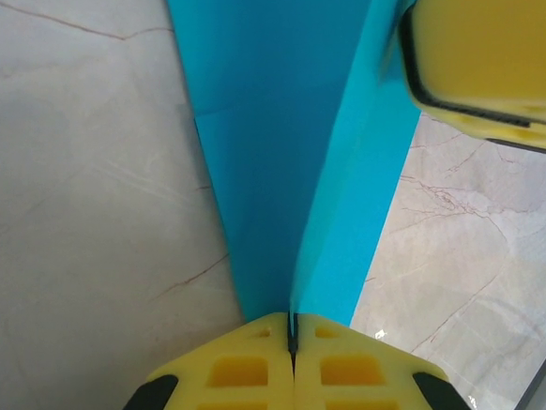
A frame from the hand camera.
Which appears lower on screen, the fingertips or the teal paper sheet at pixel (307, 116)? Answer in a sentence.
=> The fingertips are lower in the image.
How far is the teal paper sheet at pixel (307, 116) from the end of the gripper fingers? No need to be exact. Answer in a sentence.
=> From the fingertips, the distance to the teal paper sheet comes to 0.05 metres.
